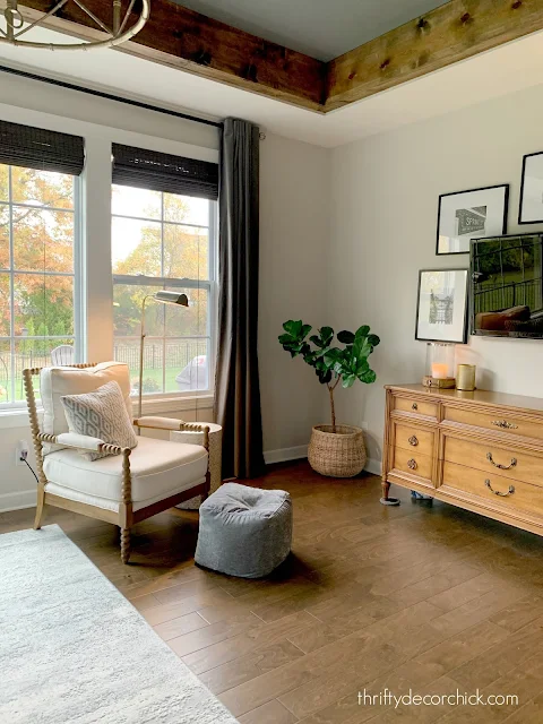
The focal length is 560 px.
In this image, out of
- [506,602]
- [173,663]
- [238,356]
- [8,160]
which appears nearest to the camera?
[173,663]

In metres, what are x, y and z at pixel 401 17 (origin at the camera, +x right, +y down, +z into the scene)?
(0.76, -2.03, 3.27)

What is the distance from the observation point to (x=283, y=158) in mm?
4539

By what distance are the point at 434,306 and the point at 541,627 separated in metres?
2.26

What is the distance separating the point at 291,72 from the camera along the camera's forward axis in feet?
12.1

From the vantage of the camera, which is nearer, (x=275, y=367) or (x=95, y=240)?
(x=95, y=240)

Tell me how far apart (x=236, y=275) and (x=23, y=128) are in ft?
5.45

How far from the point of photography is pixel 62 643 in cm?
212

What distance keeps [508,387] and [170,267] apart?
97.0 inches

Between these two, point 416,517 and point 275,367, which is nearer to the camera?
point 416,517

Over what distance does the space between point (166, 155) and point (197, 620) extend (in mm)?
3031

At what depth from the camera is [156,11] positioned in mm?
3031

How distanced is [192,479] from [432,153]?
112 inches

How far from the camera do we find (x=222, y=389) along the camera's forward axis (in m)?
4.19

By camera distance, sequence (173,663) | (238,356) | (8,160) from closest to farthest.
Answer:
(173,663)
(8,160)
(238,356)

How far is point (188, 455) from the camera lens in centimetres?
309

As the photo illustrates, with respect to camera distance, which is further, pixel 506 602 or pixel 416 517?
pixel 416 517

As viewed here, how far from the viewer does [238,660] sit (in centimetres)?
204

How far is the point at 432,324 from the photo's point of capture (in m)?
4.02

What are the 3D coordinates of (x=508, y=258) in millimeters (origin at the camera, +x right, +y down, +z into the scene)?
(1467, -641, 3443)

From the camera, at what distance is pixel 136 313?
3961 millimetres

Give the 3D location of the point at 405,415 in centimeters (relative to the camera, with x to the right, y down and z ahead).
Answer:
(87, 35, 362)

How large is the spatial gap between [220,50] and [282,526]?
108 inches
